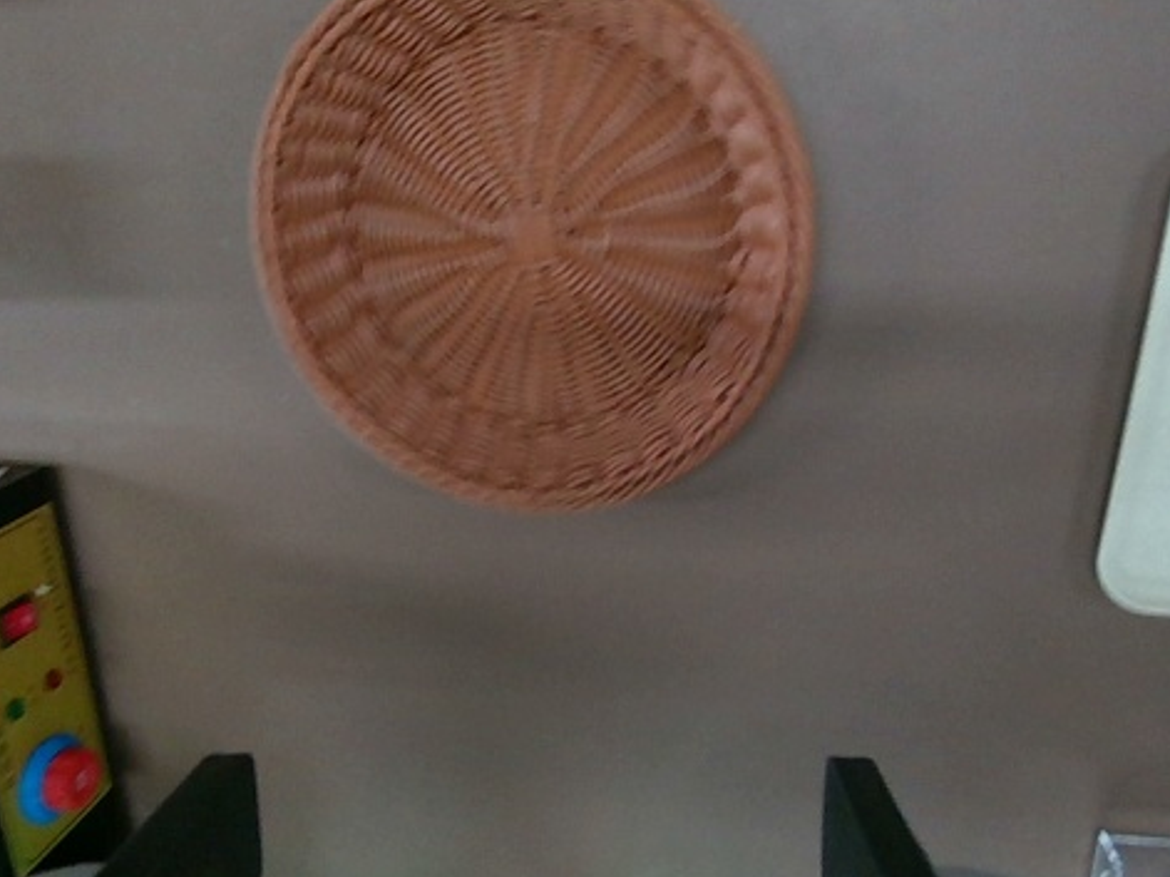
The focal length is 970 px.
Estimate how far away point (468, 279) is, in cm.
55.1
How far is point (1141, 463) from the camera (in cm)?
53.2
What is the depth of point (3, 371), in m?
0.625
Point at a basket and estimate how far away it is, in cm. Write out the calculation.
Position in the image: (535, 212)
Edge pixels: (252, 218), (813, 218)
Size in the image = 813 - 252 = 561 px
True size ≈ 29.7 cm
Distance = focal length × true size / size in the image = 970 × 29.7 / 561 = 51.4 cm
